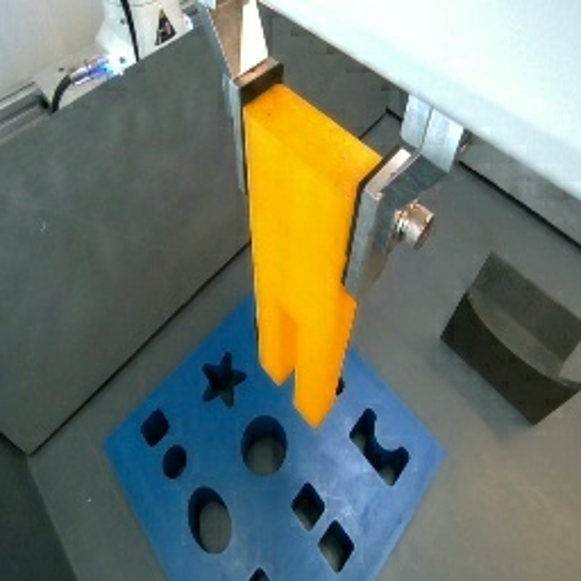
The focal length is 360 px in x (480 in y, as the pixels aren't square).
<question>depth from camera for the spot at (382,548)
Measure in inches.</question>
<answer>Depth: 11.6 inches.</answer>
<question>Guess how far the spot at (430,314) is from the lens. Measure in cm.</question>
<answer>Its depth is about 44.8 centimeters.</answer>
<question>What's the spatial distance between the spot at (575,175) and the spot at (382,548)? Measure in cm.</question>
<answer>Close to 29.3 centimeters.</answer>
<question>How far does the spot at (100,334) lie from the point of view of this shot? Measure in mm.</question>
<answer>I'd estimate 396 millimeters.</answer>
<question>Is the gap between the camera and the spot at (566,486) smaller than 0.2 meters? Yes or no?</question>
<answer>no</answer>
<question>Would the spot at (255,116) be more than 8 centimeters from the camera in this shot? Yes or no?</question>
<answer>yes</answer>
